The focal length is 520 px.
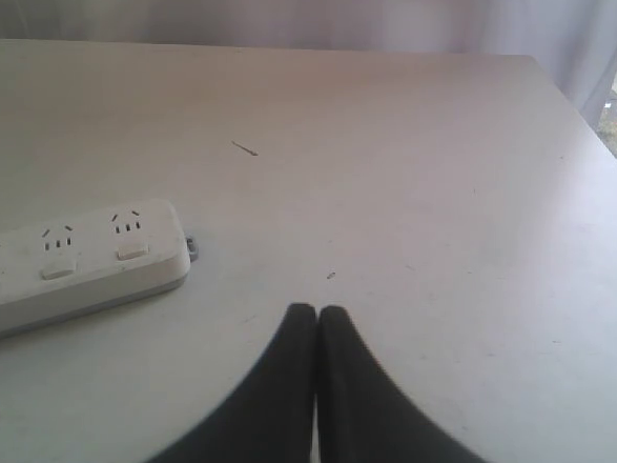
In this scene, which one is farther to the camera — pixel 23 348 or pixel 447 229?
pixel 447 229

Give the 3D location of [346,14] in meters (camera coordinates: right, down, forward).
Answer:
(0.051, -0.291, 0.680)

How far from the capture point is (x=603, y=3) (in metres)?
0.64

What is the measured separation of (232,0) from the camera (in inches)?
26.80

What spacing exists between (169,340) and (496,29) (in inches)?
23.39

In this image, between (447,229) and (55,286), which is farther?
(447,229)

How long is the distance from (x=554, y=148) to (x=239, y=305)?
0.33 meters

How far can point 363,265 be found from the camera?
353 mm

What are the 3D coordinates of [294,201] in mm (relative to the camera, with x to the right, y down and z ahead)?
(-11, -24, 412)

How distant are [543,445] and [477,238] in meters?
0.15

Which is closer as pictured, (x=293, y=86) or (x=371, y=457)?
(x=371, y=457)

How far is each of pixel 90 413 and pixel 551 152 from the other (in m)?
0.42

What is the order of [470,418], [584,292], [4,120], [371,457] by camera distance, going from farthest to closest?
1. [4,120]
2. [584,292]
3. [470,418]
4. [371,457]

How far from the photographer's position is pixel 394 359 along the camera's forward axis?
0.966ft

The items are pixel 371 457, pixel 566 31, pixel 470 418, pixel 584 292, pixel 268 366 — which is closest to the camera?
pixel 371 457

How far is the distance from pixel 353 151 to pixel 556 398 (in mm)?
268

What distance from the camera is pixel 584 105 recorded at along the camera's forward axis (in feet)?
2.37

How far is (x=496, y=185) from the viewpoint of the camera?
1.398ft

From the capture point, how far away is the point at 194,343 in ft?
1.00

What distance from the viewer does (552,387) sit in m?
0.28

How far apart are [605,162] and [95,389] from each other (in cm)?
43.4

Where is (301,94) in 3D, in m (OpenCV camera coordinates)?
(-0.008, -0.153, 0.570)

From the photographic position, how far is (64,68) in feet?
2.04
